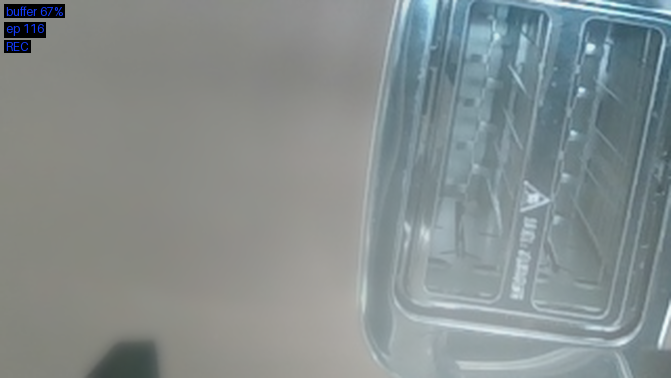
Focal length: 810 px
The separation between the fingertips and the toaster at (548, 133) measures 21.6 cm.
